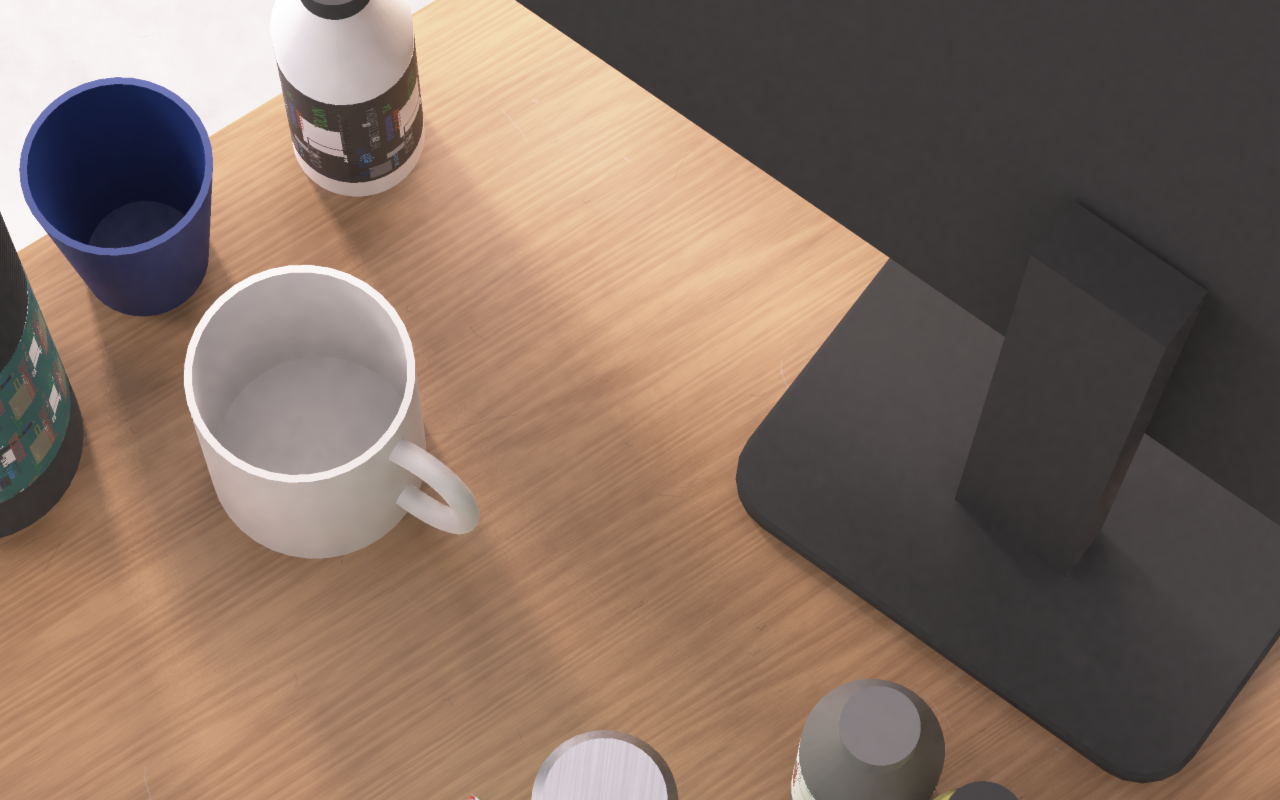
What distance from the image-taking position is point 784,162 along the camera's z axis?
1.37 meters

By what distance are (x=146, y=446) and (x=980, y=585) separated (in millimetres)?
345

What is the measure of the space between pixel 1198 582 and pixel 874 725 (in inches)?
7.70

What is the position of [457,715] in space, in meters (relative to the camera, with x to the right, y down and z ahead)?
(-0.073, 0.126, 1.449)

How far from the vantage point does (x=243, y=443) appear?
4.862 ft

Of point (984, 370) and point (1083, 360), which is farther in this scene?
point (984, 370)

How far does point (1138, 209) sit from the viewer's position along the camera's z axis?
120.0 centimetres

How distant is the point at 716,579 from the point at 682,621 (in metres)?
0.02

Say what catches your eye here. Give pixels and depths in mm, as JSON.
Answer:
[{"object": "bottle", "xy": [869, 745], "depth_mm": 1329}, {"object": "cup", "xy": [124, 191], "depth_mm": 1507}]

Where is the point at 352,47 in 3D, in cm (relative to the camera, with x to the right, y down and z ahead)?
(-11.1, -13.7, 140.5)

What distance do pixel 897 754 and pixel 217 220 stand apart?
39.0cm

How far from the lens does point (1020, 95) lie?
1187 millimetres

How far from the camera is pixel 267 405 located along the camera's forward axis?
1487 millimetres

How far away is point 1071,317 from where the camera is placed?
4.061 feet

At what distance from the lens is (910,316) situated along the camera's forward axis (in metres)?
1.50

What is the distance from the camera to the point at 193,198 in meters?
1.49

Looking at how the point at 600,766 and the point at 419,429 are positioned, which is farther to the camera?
the point at 419,429
